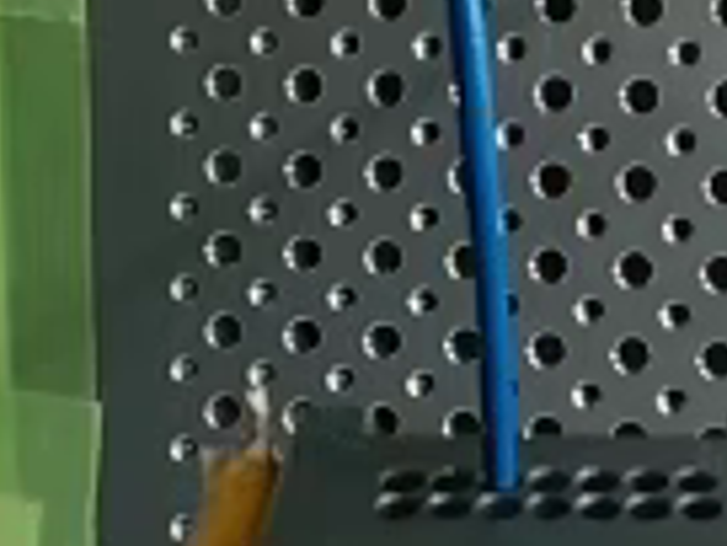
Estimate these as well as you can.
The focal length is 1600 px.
point (x=660, y=40) distance from lens (mm)	360
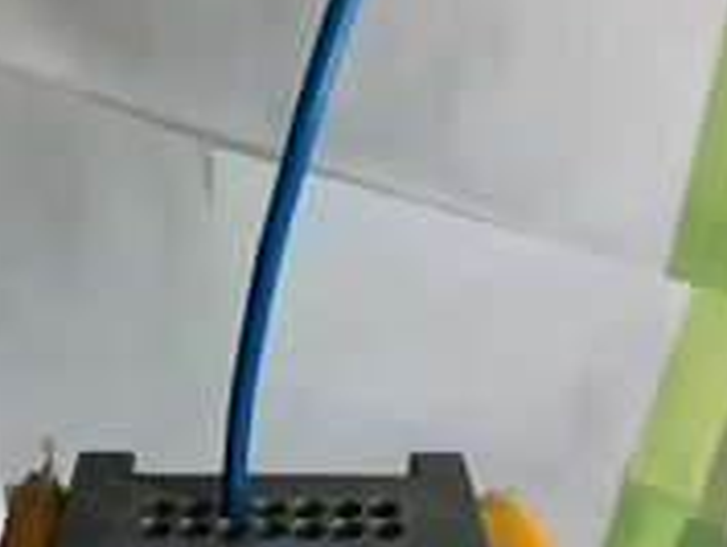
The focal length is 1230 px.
point (x=125, y=261) distance from lens (mm)	532
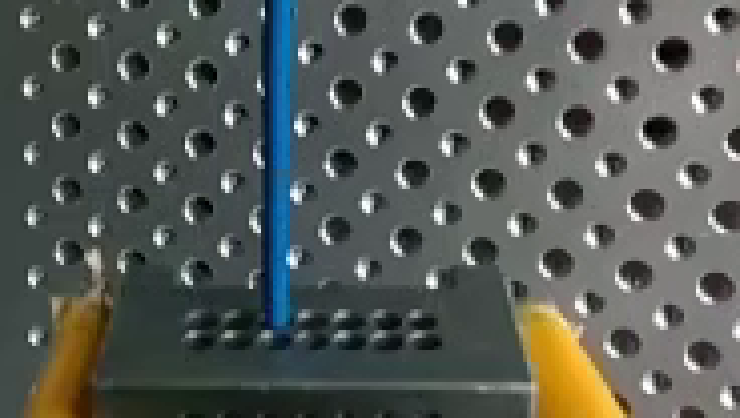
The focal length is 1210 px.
the dark grey connector @ (x=311, y=355) distance from lens (mm)	115
